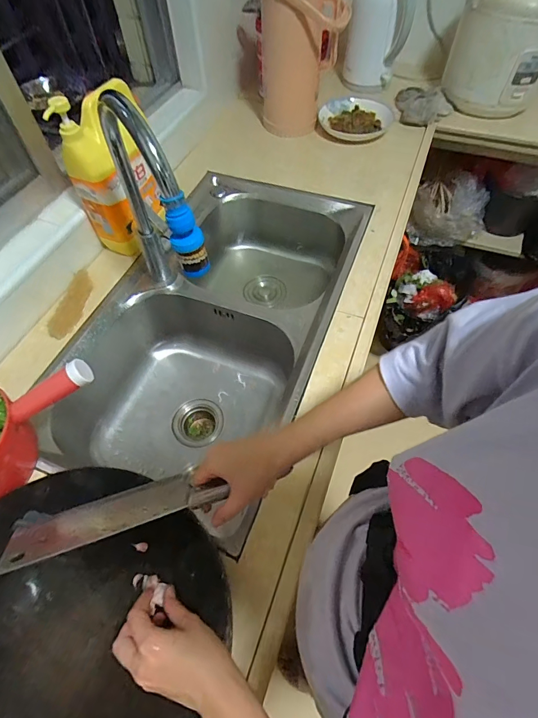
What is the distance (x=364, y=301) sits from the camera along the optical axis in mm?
714

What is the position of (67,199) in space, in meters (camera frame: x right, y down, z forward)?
(-0.398, -0.315, 0.745)

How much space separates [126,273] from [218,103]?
1.988 ft

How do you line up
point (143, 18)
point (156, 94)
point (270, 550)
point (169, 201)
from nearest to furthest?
point (169, 201)
point (270, 550)
point (143, 18)
point (156, 94)

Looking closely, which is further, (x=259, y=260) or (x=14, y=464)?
(x=259, y=260)

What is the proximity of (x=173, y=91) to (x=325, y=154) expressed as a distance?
18.03 inches

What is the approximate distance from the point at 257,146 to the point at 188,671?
1207 millimetres

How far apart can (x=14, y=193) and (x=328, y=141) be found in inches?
29.99

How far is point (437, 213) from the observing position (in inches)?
50.03

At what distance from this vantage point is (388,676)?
226 mm

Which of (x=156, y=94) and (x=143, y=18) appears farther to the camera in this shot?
(x=156, y=94)

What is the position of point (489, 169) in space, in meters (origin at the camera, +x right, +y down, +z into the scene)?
(0.648, -0.555, 1.105)

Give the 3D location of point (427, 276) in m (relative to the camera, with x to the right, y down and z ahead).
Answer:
(0.561, -0.291, 1.328)

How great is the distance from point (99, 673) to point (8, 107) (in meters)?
0.815

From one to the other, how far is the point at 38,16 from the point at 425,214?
4.047 feet

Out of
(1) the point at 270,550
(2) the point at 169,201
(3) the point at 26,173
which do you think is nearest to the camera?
(2) the point at 169,201

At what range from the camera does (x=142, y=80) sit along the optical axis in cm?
105.2

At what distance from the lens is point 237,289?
1.042 meters

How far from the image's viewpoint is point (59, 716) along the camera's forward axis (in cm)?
38.5

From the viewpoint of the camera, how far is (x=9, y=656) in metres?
0.412

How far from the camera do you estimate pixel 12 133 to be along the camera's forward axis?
637mm

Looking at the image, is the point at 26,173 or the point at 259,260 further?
the point at 259,260

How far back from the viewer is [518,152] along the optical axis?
1021 mm
